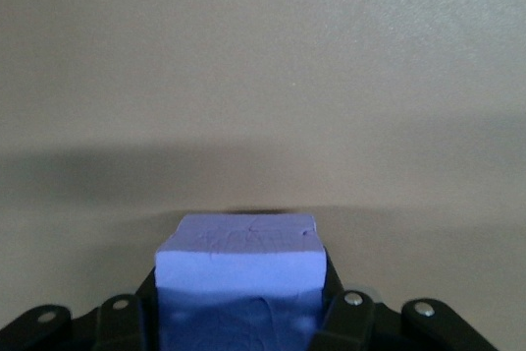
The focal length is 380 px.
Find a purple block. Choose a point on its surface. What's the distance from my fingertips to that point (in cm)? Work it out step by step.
Where the fingertips would meet: pixel (247, 262), depth ≈ 16.4 cm
Purple block: pixel (240, 278), depth ≈ 11.8 cm
Forward = object depth - fingertip depth = 11.8 - 16.4 = -4.6 cm
Right of the fingertips ≈ 0.1 cm
Down from the fingertips ≈ -1.1 cm
Straight-line distance = sqrt(forward^2 + right^2 + down^2) = sqrt((-4.6)^2 + 0.1^2 + (-1.1)^2) = 4.7 cm
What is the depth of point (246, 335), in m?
0.117
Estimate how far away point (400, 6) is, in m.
0.187
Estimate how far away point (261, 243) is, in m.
0.130
